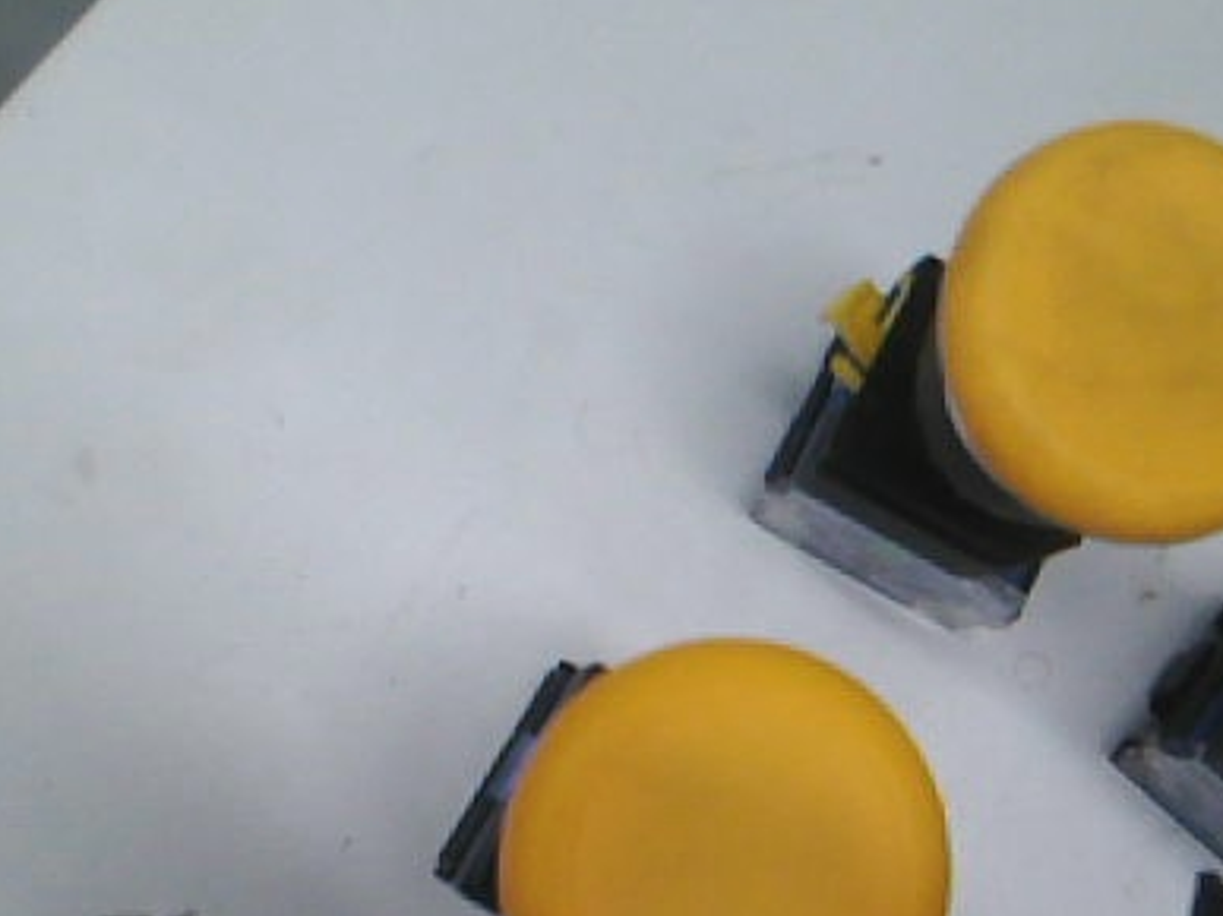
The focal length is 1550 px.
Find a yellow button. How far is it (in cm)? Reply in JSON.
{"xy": [728, 835], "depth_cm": 12.8}
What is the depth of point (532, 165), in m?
0.209
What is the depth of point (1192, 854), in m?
0.220
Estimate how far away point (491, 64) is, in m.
0.209
